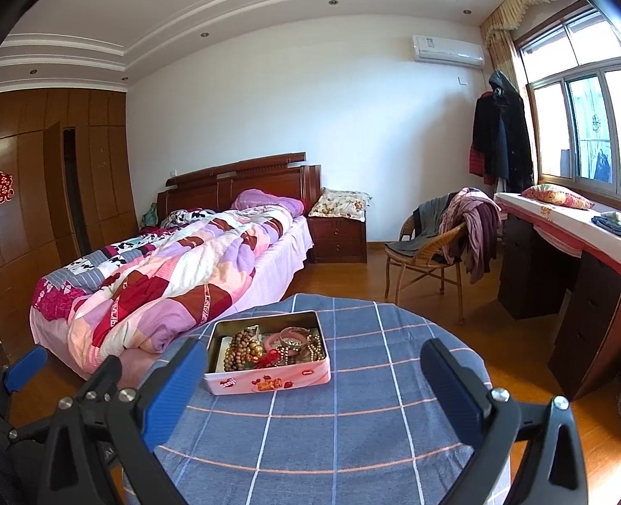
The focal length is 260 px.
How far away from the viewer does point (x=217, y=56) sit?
roughly 2.31 metres
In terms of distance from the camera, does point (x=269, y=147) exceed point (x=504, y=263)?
yes
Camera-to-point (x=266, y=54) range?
roughly 2.24 metres
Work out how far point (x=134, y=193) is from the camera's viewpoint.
roughly 3.05 metres
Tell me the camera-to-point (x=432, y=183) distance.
roughly 2.38 metres
